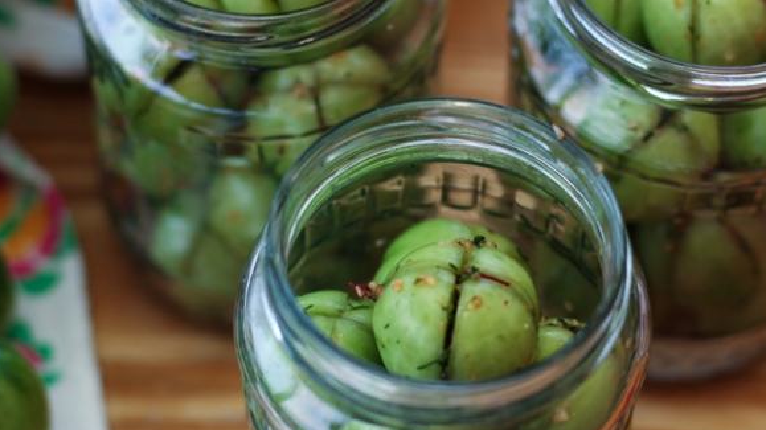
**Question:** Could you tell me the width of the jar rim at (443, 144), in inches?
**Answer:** 3.5 in

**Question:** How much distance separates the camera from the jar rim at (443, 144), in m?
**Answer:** 0.479 m

